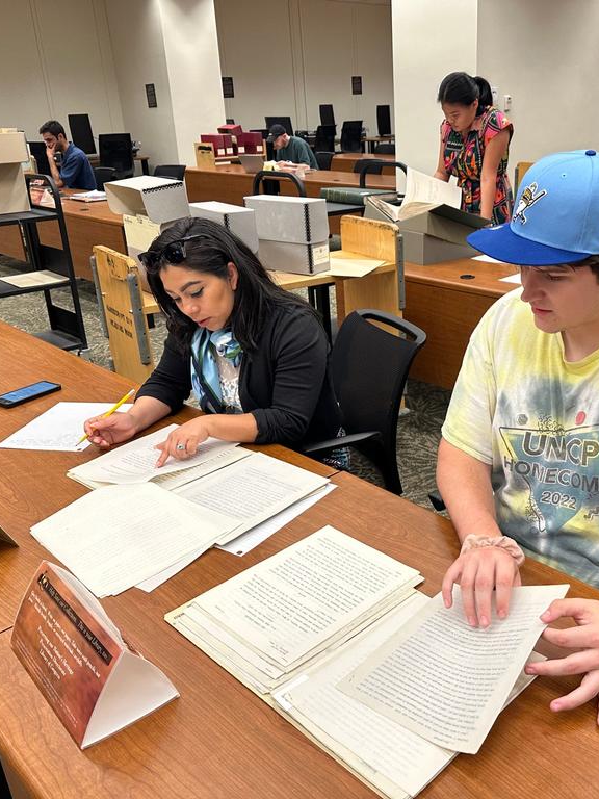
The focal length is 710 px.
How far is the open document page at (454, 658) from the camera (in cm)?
85.3
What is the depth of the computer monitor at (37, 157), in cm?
690.2
